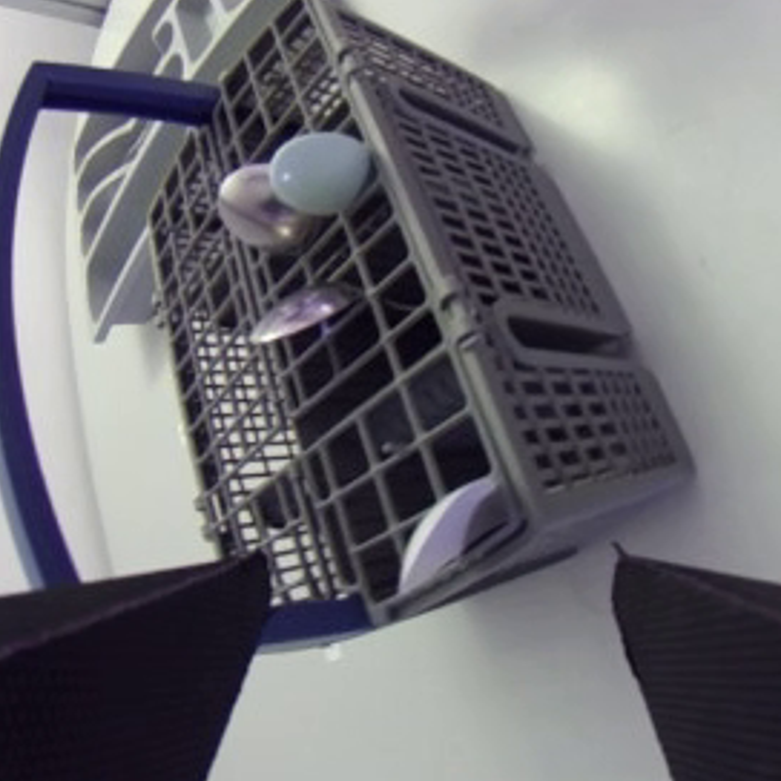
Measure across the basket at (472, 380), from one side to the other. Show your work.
Real size ≈ 17.6 cm
Edge pixels: (182, 396), (567, 210)
Size in the image = √((567 - 182)² + (396 - 210)²) = 428 px
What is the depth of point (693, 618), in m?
0.08
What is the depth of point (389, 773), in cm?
35.1
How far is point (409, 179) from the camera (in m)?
0.18
